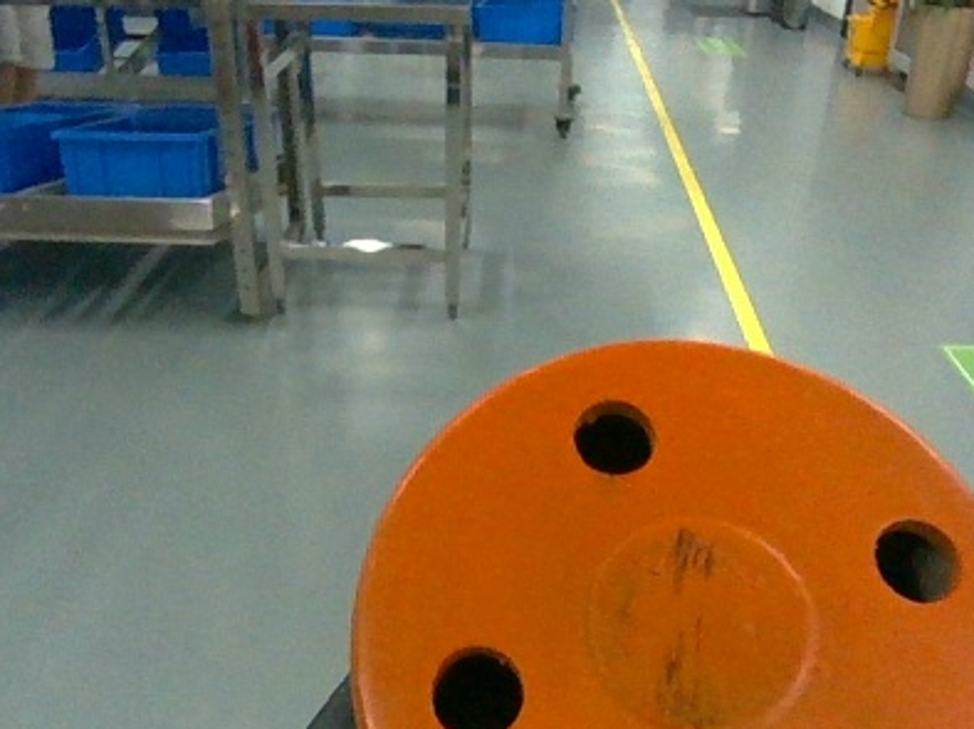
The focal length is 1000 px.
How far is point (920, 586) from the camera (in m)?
0.070
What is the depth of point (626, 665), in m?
0.065
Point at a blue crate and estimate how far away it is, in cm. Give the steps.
Position in the image: (156, 151)
Endpoints: (60, 151), (218, 151)
Size in pixels = 218 - 60 = 158 px
True size ≈ 34.5 cm
Depth = focal length · true size / size in pixels = 1000 · 34.5 / 158 = 218.4 cm
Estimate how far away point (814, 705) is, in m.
0.065
